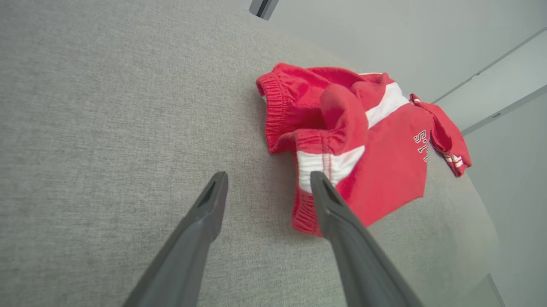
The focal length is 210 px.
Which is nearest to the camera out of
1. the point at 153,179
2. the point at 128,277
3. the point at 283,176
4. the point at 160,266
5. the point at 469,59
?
the point at 160,266

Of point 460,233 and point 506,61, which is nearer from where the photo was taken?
point 460,233

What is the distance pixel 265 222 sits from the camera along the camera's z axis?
167mm

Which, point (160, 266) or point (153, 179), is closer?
point (160, 266)

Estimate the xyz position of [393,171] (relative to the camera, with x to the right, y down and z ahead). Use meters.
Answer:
(0.114, 0.008, 0.201)

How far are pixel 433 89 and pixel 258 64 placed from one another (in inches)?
47.48

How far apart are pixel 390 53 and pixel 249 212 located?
96.6 cm

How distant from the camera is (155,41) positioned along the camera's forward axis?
0.190m

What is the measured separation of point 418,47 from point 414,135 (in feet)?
2.758

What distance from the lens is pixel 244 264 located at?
147 mm

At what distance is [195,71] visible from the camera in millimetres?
198

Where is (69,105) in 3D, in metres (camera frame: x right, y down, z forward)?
(-0.133, -0.037, 0.129)

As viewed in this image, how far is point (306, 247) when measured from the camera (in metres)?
0.178

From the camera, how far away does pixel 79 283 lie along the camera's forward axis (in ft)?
0.329

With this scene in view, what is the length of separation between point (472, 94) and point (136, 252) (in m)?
1.522

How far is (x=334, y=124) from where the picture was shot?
157 mm

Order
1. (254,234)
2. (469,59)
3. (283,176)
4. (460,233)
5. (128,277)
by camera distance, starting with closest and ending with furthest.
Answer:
(128,277), (254,234), (283,176), (460,233), (469,59)

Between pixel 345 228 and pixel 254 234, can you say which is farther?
pixel 254 234

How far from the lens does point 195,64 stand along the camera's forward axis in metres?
0.202

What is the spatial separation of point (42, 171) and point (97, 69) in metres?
0.084

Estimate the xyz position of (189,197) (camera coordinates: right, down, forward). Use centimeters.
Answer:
(-5.9, 2.4, 14.4)

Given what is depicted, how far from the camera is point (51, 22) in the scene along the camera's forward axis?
0.149 metres

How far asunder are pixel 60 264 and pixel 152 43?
18.4cm
